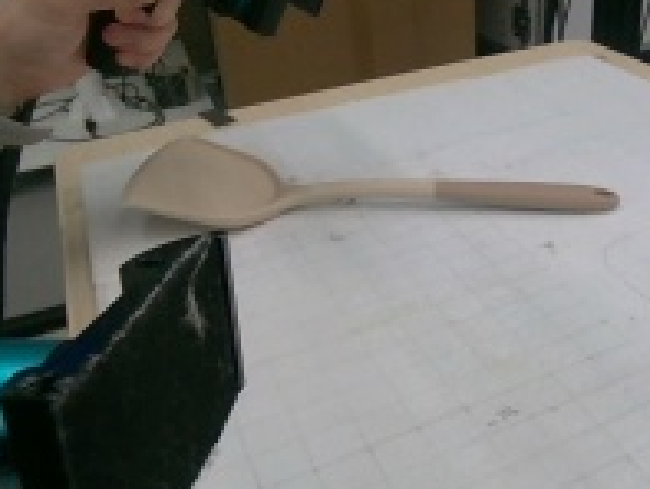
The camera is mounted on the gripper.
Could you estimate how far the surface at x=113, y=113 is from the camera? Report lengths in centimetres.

approximately 221.4 cm

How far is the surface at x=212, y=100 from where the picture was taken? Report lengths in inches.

approximately 90.3 in

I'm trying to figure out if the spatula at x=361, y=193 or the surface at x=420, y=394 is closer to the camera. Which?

the surface at x=420, y=394

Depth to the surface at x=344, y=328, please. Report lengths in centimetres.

approximately 38.7 cm

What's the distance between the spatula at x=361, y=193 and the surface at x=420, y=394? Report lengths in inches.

approximately 7.6 in

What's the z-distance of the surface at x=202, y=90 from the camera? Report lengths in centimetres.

approximately 231.0 cm

